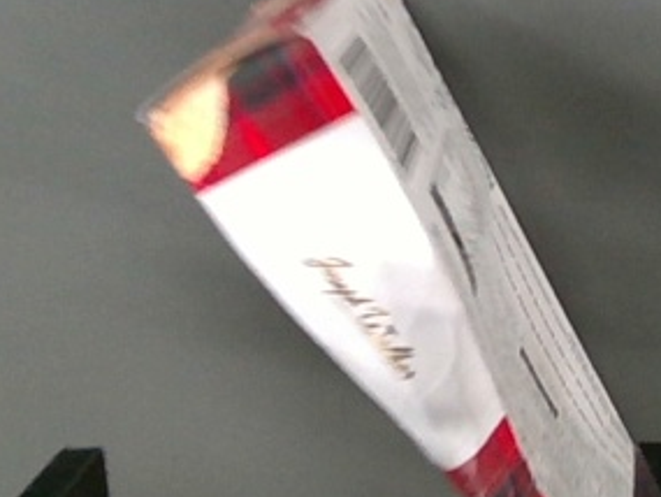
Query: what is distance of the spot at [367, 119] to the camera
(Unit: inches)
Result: Approximately 6.5 inches.
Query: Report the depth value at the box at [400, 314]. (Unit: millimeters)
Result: Approximately 173 millimeters.
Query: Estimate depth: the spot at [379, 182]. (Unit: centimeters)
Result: Approximately 16.5 centimeters.
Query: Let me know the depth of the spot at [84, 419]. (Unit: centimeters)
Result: Approximately 34.2 centimeters.
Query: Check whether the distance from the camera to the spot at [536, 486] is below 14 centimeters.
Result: No.
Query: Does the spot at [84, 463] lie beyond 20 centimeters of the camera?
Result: No.
